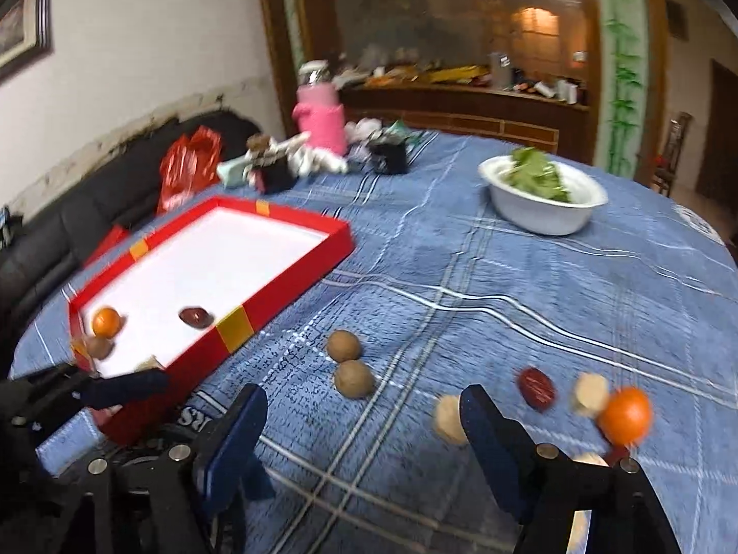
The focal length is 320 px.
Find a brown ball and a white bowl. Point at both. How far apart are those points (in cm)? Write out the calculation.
Brown ball: at (353, 376), depth ≈ 17.4 cm
White bowl: at (537, 215), depth ≈ 27.0 cm
Offset in the image plane ≈ 22.2 cm
Depth offset = 27.0 - 17.4 = 9.6 cm
Total distance = √(offset in the image plane² + depth offset²) = √(22.2² + 9.6²) = 24.2 cm
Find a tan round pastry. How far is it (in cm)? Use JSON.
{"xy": [446, 413], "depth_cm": 15.6}
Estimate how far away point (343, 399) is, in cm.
18.5
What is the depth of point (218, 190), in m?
0.483
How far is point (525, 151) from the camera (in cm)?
29.5
